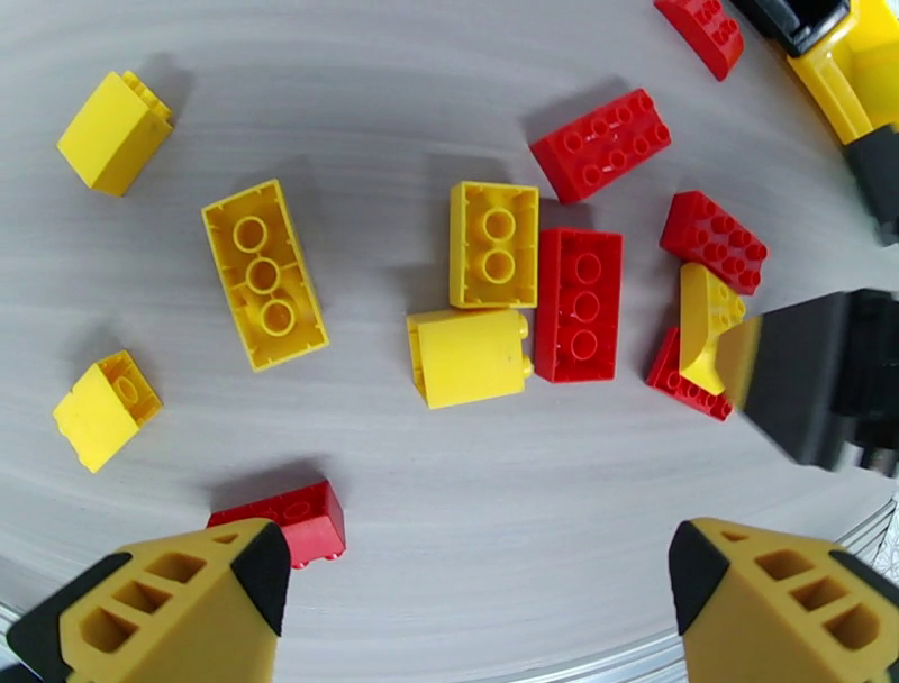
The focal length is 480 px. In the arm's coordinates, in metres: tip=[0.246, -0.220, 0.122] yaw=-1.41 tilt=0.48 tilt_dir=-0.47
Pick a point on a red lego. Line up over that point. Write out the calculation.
Red lego: pixel (600, 145)
Where the gripper would land: (388, 420)
Error right in the picture: about 0.088 m
Error up in the picture: about 0.120 m
Picture right, in the arm's axes = (cos(yaw), sin(yaw)) = (cos(-1.41), sin(-1.41)) = (0.160, -0.987)
Picture up, in the arm's axes = (-sin(yaw), cos(yaw)) = (0.987, 0.160)
Move = error right * picture right + error up * picture up = 0.088 * (0.160, -0.987) + 0.120 * (0.987, 0.160) = (0.133, -0.068) m
Target = tip + move = (0.246, -0.220) + (0.133, -0.068) = (0.379, -0.288) m
Distance to move = sqrt(0.133^2 + (-0.068)^2) = 0.149 m
Lined up before the move (within 0.02 m)? 0.149 >= 0.02, so no
